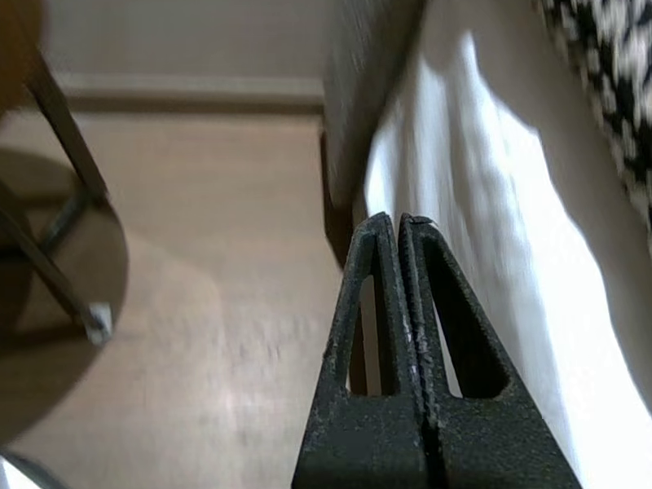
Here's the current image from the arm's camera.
Need to know how much deeper point [217, 438] is than the white bed sheet at [513, 275]. Use a full sentence.
=> The depth of point [217, 438] exceeds that of the white bed sheet at [513, 275] by 45.0 centimeters.
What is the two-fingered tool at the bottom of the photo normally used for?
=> It is normally used for gripping and picking things up.
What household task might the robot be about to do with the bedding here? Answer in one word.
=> Bedmaking
Estimate how far from the lens point [596, 209] is. Use a full sentence.
=> Relative to the camera, point [596, 209] sits at a depth of 22.4 centimeters.
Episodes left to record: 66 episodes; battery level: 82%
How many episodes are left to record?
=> There are 66 episodes left to record.
What's the 3D distance point [522, 200] to the white bed sheet at [513, 275]? Use a full sentence.
=> The distance separating point [522, 200] and the white bed sheet at [513, 275] is roughly 3.6 centimeters.
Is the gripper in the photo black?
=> Yes, the gripper is black.
